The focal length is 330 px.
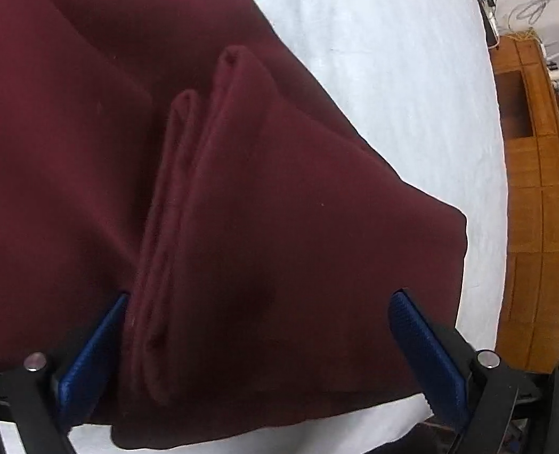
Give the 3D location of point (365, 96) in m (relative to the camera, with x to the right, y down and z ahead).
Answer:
(0.074, -0.108, 0.256)

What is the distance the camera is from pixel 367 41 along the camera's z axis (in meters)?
0.273

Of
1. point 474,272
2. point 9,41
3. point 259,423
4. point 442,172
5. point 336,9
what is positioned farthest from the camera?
point 474,272

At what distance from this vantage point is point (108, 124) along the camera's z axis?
0.100 meters

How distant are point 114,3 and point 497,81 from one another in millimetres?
2518

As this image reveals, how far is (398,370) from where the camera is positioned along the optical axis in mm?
186

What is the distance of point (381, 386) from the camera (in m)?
0.183

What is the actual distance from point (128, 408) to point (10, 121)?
106mm

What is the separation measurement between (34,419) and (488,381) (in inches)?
4.00

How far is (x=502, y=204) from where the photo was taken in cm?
65.8

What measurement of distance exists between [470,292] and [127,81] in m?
0.527

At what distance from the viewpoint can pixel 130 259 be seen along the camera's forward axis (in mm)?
103

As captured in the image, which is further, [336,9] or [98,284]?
[336,9]

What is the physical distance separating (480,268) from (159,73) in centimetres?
56.5

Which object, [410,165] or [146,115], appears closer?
[146,115]

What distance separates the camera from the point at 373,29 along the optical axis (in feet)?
0.946

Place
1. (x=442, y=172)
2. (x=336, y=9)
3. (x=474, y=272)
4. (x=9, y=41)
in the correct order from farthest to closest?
(x=474, y=272) > (x=442, y=172) > (x=336, y=9) > (x=9, y=41)

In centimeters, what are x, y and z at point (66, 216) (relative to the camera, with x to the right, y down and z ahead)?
(-6.7, -0.2, 8.9)

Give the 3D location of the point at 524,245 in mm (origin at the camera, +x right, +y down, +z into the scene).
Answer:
(1380, 133, 1491)

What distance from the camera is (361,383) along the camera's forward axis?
177mm

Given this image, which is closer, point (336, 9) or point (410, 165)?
point (336, 9)

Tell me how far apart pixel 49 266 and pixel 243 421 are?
114 mm

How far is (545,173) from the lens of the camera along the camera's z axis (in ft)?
4.793
